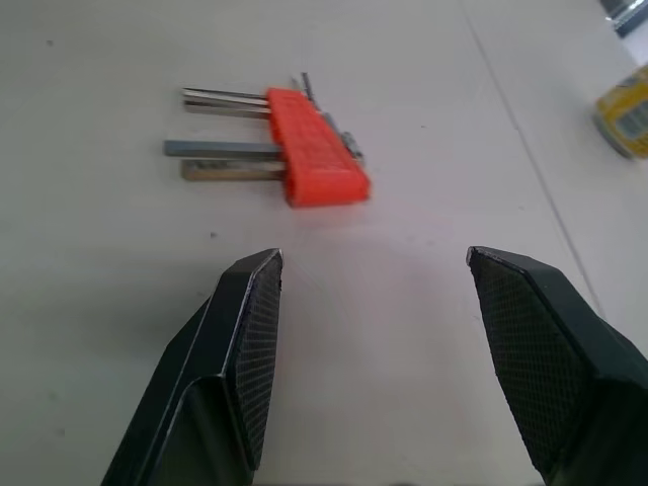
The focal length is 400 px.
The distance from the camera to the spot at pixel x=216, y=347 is 6 cm.
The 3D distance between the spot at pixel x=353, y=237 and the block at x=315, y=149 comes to 3 cm.
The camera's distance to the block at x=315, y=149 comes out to 13 cm.
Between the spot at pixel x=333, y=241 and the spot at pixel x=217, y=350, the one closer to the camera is the spot at pixel x=217, y=350.
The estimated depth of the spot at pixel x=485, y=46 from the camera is 26 cm.
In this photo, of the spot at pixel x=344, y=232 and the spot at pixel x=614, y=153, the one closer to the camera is the spot at pixel x=344, y=232.
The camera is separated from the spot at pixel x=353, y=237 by 14 cm.
